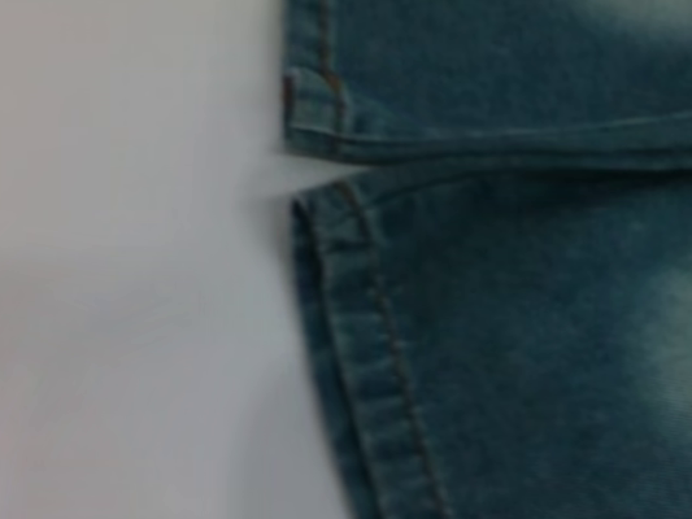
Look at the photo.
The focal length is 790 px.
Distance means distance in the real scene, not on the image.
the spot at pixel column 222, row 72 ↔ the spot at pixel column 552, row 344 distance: 5 in.
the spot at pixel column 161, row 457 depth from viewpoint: 9 in.
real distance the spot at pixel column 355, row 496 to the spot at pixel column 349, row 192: 4 in.
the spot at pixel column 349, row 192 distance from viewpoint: 10 in.
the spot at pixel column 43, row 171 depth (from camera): 10 in.
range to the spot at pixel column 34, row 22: 11 in.
